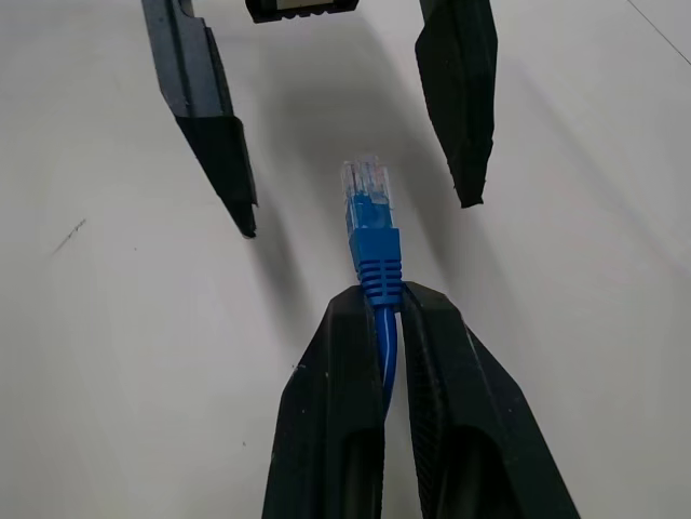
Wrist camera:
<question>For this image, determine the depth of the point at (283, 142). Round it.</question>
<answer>roughly 19 centimeters</answer>
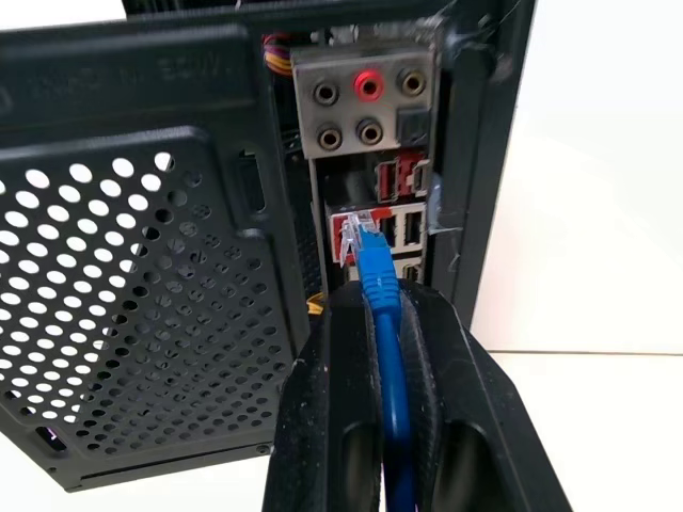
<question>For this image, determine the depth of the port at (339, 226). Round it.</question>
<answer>roughly 14 centimeters</answer>
